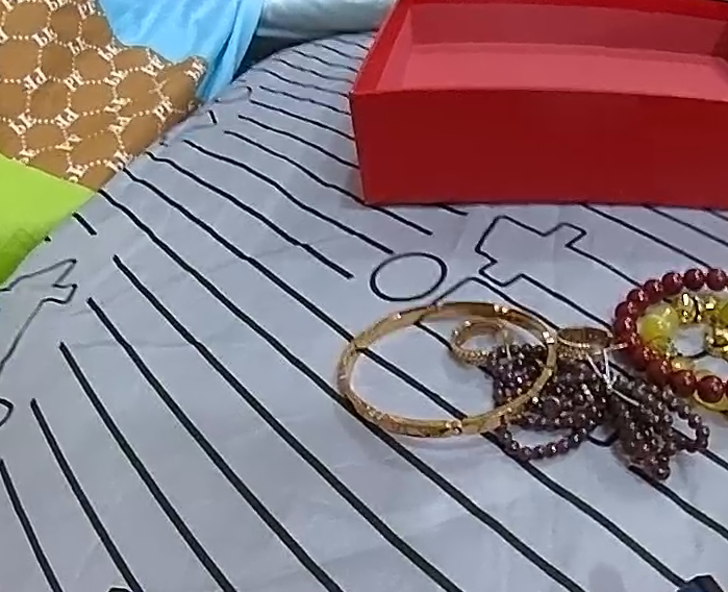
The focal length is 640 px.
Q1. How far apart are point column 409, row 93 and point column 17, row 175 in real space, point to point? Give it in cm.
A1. 23.7 centimetres

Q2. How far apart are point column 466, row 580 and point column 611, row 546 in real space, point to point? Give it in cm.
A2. 3.5 centimetres

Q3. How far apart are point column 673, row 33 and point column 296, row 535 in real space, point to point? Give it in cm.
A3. 42.6 centimetres

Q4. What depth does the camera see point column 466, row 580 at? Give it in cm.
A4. 13.0 centimetres

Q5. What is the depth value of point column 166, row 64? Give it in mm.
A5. 431 millimetres

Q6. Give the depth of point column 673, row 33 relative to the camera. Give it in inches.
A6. 15.6 inches

